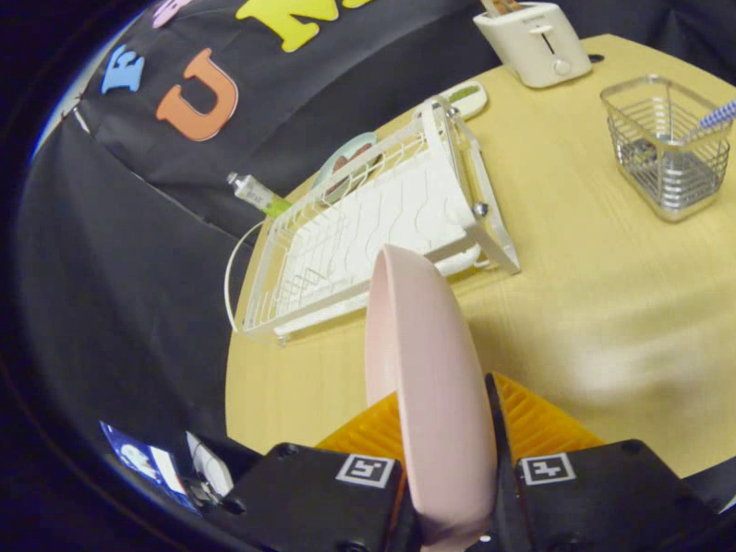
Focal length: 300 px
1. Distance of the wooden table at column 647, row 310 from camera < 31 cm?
yes
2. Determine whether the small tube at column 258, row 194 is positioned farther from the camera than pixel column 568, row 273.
yes
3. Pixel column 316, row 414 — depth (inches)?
~13.3 in
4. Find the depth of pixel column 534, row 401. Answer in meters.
~0.097 m
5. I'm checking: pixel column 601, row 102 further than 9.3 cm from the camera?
yes
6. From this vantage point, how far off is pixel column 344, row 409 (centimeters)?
~30.5 cm
